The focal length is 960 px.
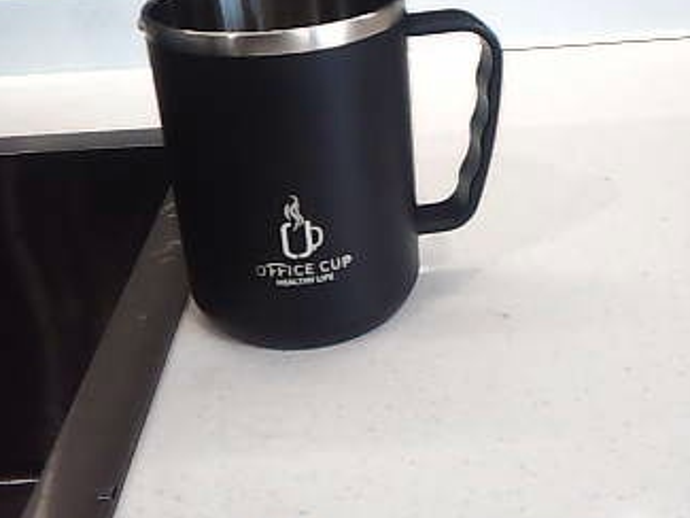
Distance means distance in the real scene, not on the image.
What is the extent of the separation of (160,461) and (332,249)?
0.081m

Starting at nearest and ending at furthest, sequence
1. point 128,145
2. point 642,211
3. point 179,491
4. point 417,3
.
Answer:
1. point 179,491
2. point 642,211
3. point 128,145
4. point 417,3

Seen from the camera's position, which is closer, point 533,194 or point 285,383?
point 285,383

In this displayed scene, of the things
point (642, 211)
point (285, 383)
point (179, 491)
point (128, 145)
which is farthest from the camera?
point (128, 145)

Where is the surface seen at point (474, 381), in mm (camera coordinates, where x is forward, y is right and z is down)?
(304, 41, 38)

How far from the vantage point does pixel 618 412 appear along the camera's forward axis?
0.285 m

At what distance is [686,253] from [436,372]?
4.68 inches

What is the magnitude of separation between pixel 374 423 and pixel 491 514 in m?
0.049

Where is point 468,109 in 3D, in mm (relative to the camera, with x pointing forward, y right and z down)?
(511, 66, -80)

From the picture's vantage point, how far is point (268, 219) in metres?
0.299

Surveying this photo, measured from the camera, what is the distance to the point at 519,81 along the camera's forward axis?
543 mm

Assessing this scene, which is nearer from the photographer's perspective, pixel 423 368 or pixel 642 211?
pixel 423 368

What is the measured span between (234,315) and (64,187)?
0.674ft

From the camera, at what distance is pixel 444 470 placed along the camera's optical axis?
0.883 feet

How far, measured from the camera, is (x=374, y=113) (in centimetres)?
29.5

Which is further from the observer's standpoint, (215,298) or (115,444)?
(215,298)

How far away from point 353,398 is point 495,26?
1.160ft

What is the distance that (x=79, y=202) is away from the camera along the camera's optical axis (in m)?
0.493

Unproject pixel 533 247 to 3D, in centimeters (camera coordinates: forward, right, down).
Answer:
(37.5, 7.4, -0.5)

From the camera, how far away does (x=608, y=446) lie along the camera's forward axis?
0.272 metres

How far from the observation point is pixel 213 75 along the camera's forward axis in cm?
27.9

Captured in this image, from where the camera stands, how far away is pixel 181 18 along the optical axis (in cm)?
31.9
